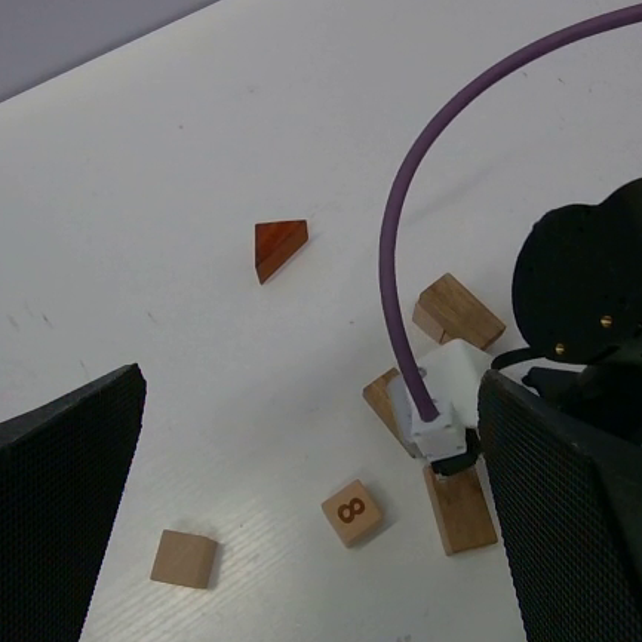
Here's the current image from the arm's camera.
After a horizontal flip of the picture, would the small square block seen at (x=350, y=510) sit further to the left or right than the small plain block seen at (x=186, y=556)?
left
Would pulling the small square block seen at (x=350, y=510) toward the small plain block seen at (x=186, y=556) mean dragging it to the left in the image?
yes
